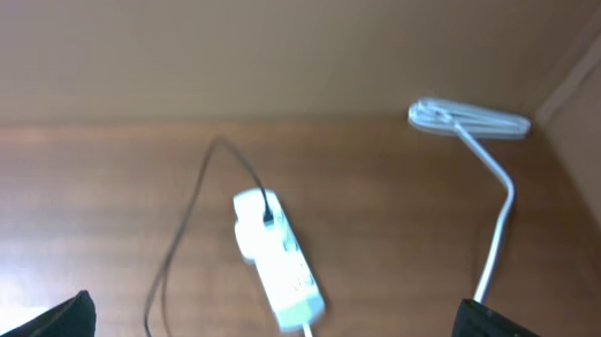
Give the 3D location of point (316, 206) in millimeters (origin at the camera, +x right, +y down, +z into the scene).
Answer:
(24, 61, 599)

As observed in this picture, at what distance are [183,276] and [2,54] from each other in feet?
1.451

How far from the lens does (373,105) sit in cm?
70.0

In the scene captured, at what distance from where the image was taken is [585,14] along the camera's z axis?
588 millimetres

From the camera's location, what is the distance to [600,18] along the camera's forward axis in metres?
0.594

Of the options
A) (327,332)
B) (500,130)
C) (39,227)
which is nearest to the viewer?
(327,332)

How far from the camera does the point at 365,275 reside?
0.531 m

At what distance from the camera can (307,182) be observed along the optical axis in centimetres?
62.7

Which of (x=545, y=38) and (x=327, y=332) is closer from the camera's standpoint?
(x=327, y=332)

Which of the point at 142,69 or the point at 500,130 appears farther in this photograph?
the point at 500,130

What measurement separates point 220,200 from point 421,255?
31.8cm

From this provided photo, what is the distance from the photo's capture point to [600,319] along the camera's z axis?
0.511 meters

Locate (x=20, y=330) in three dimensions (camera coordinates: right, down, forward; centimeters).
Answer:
(-5.4, 3.2, 6.7)

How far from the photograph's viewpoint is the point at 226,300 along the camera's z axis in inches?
19.61

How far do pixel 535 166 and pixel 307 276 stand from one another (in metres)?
0.452

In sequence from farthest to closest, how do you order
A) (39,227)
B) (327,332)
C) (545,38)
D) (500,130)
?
(500,130), (545,38), (39,227), (327,332)

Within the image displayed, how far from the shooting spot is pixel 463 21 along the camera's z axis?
57.9cm

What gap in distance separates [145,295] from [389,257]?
1.149 ft

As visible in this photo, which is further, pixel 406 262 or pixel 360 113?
pixel 360 113

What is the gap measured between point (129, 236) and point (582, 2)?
0.750m

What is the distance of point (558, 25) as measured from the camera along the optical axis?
0.600 metres

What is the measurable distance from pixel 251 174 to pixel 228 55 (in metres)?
0.195

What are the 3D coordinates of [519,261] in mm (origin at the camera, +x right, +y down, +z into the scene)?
(317, 136, 557)
